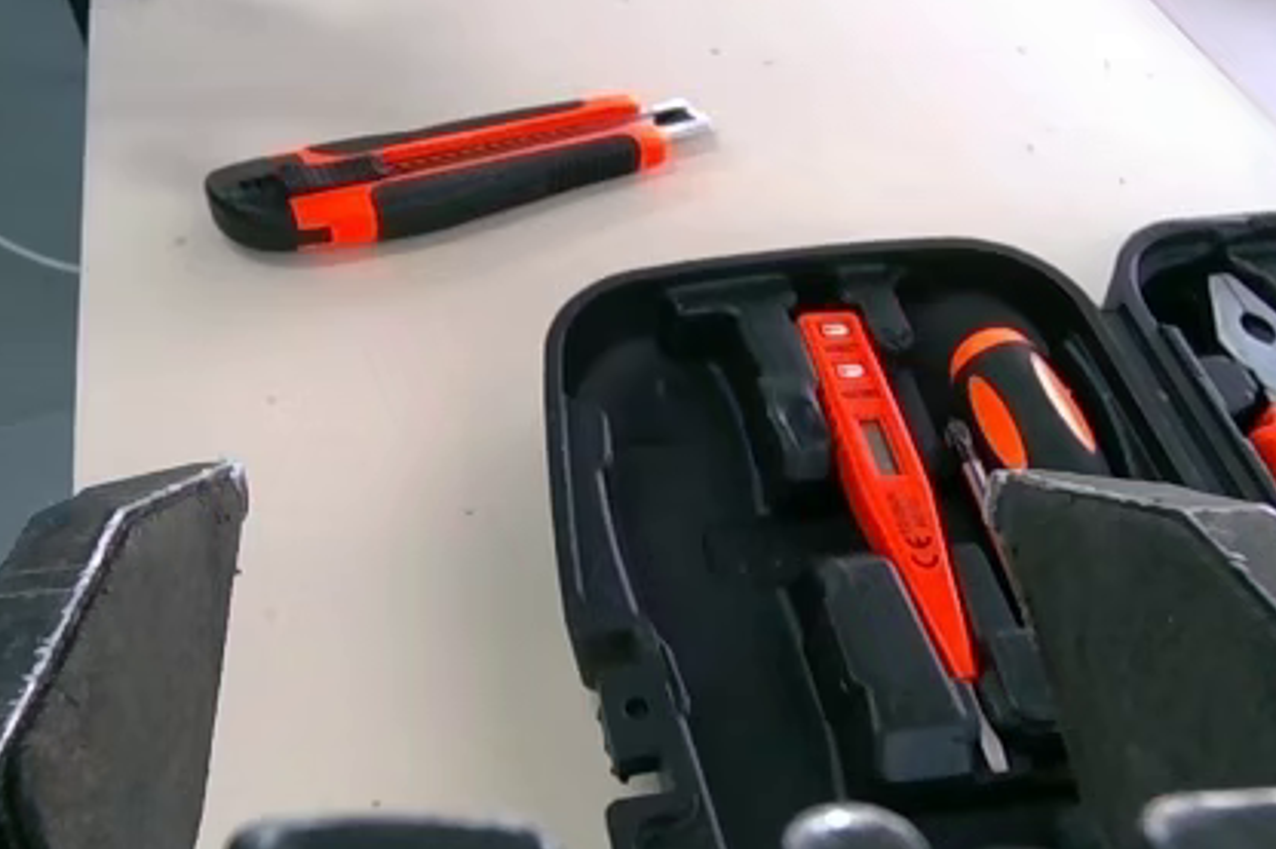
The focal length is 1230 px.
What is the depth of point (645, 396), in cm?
30.0
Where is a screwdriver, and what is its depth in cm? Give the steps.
Position in the image: (394, 185)
Edges: (214, 217), (706, 131)
Span in the image = √((706 − 214)² + (217 − 131)²) = 499 px
True span ≈ 14.9 cm
Depth = focal length × true span ÷ span in the image = 1230 × 14.9 ÷ 499 = 36.7 cm
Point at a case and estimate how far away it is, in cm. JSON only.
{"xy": [762, 672], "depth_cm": 25.7}
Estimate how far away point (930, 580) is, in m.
0.25
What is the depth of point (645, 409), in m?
0.30
